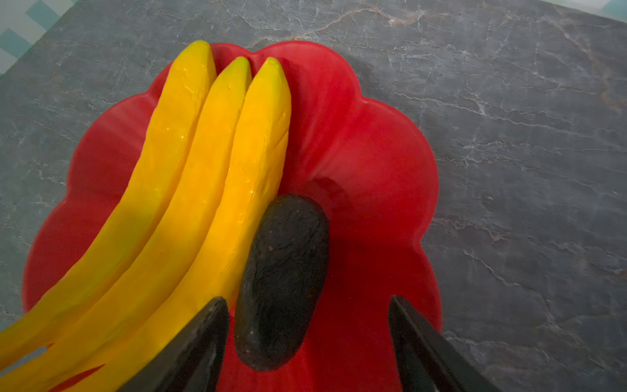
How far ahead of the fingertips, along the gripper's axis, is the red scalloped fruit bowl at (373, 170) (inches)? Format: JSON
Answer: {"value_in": 2.8}
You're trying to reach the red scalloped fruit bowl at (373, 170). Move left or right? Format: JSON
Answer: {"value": "right"}
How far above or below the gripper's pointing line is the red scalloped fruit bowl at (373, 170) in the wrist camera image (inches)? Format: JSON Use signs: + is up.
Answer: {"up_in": 1.3}
